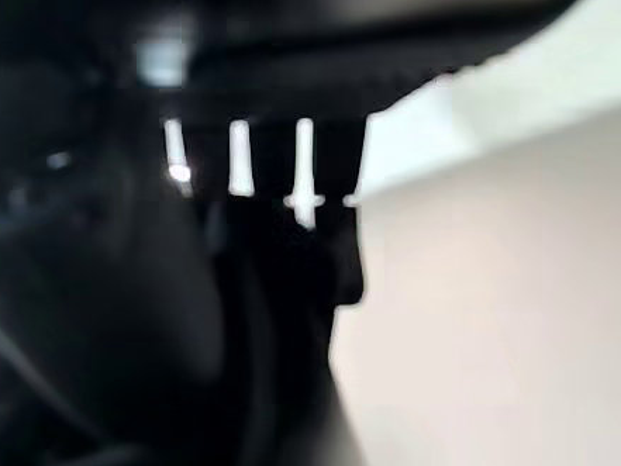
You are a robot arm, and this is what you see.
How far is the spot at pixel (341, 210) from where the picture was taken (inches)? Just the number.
5

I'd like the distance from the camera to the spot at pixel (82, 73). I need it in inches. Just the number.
2

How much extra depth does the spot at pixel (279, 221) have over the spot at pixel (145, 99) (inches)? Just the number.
2

